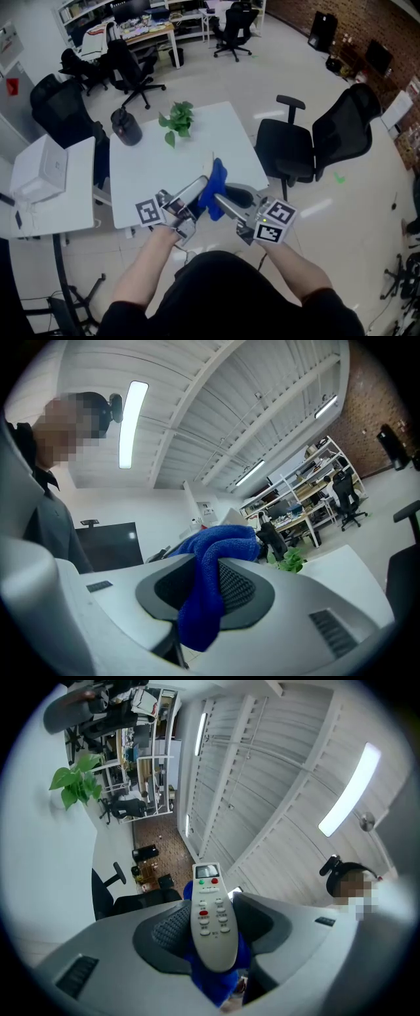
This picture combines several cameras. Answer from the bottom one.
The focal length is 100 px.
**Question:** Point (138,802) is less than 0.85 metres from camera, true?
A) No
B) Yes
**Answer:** A

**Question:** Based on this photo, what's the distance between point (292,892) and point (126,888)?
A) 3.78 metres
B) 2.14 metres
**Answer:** A

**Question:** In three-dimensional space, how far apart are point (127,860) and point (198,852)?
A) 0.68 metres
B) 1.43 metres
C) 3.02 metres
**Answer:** C

